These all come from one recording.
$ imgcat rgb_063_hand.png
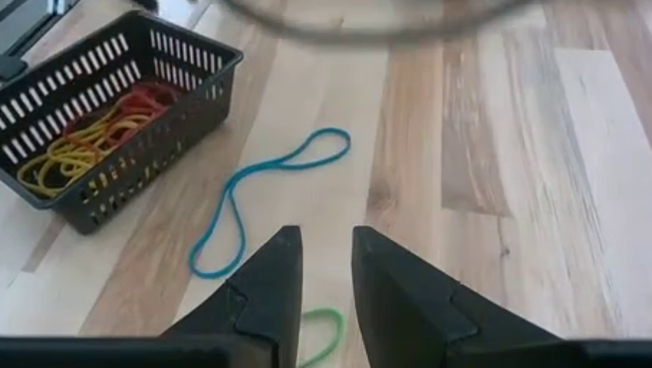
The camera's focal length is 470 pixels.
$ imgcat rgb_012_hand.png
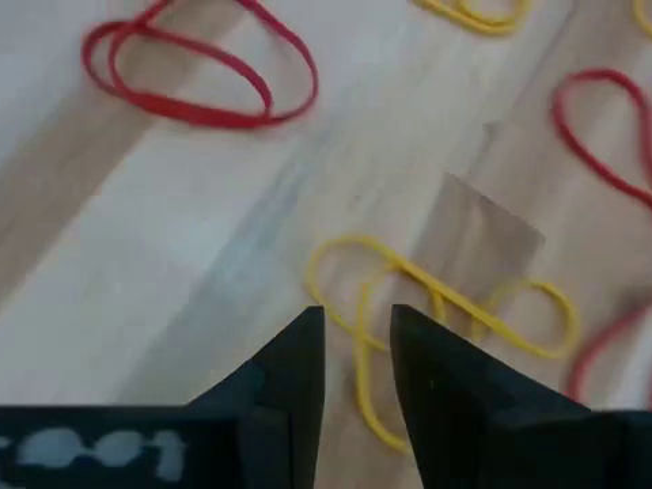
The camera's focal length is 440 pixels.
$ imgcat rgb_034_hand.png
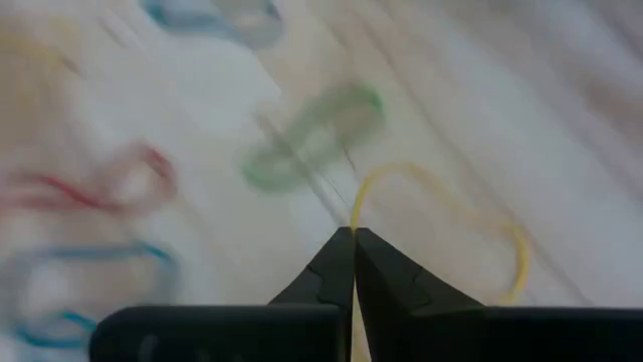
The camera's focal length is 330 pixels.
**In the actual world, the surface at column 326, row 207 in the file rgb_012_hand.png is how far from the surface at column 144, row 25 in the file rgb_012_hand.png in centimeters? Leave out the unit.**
9.0

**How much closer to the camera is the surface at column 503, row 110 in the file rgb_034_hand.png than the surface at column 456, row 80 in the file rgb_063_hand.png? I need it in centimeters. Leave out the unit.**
19.1

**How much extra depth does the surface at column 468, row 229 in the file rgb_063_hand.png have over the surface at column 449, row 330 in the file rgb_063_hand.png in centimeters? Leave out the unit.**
21.2

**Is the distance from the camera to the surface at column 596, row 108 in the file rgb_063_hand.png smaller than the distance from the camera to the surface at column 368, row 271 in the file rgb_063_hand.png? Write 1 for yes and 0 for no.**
0

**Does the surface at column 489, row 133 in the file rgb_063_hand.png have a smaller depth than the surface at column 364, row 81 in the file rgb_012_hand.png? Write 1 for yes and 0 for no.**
0

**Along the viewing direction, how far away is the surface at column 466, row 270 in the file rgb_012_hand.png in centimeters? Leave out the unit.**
14.4

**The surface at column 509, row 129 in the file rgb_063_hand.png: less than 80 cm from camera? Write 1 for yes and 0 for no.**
1

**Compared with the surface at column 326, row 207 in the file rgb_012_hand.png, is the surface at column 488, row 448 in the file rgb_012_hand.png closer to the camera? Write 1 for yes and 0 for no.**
1

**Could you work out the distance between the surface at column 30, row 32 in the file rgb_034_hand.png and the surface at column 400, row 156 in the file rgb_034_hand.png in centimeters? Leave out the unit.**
21.4

